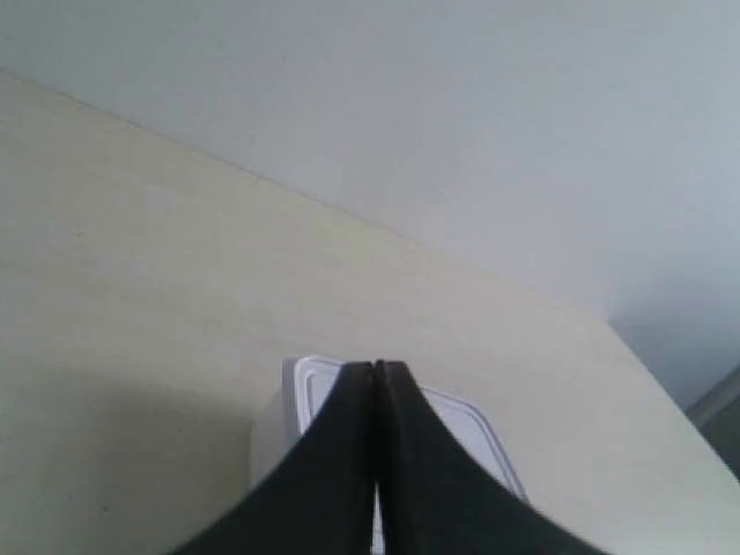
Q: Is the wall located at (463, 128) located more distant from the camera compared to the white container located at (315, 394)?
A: Yes.
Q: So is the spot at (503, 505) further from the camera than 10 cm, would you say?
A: No.
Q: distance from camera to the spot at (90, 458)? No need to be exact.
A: Approx. 31 cm.
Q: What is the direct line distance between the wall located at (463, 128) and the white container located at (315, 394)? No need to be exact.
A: Approx. 48 cm.
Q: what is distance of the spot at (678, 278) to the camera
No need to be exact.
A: Approx. 105 cm.
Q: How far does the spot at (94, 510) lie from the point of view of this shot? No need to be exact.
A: Approx. 29 cm.
